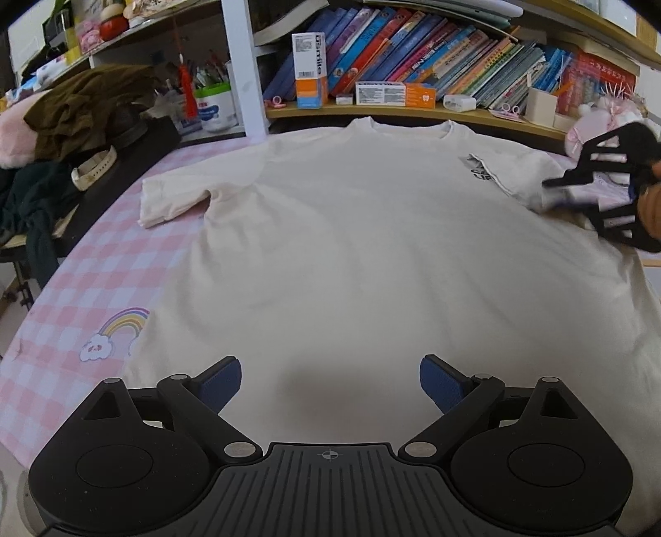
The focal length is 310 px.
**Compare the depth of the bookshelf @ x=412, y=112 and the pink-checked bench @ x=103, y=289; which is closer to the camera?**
The pink-checked bench.

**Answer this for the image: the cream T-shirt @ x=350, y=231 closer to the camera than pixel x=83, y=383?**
No.

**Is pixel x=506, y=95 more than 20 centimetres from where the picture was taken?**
Yes.

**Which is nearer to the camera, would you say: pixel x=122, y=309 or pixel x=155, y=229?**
Pixel x=122, y=309.

